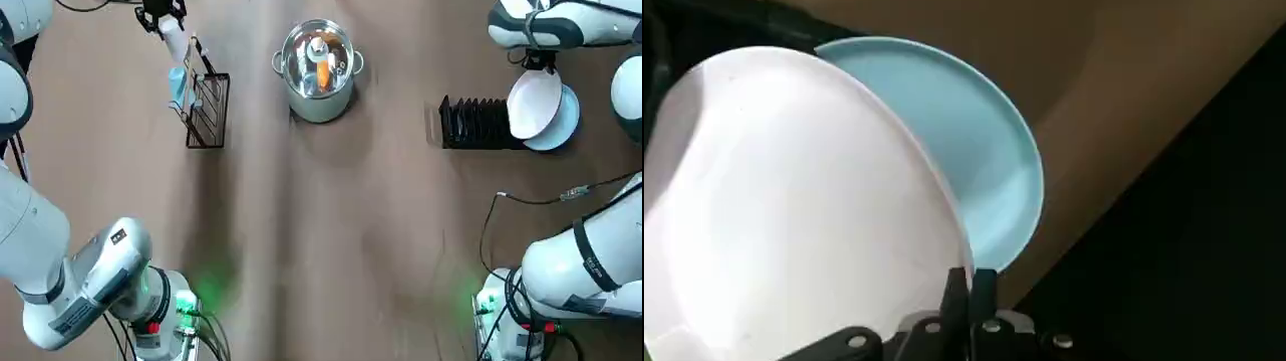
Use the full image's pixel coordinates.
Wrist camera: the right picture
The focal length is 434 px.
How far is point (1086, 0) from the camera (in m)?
0.345
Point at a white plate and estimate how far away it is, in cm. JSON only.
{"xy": [796, 213], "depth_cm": 18.2}
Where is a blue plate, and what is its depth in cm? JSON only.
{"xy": [970, 157], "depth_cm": 28.0}
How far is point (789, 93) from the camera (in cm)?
16.7
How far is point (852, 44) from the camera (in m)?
0.233
